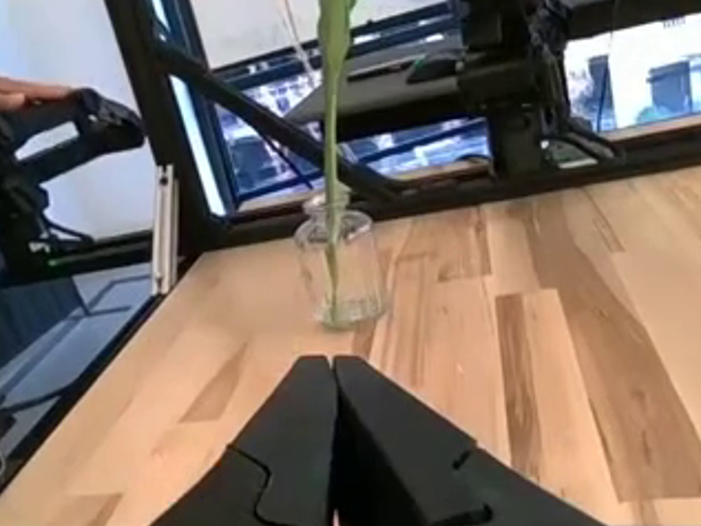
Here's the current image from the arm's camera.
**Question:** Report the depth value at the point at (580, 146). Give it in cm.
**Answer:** 75.8 cm

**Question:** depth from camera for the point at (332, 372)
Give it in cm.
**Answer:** 9.8 cm

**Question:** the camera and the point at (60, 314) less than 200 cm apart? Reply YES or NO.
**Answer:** NO

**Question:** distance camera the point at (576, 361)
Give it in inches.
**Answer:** 17.8 in

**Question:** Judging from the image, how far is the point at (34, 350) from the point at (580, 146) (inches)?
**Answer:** 112.1 in

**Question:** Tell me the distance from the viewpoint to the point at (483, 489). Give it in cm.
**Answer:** 6.7 cm

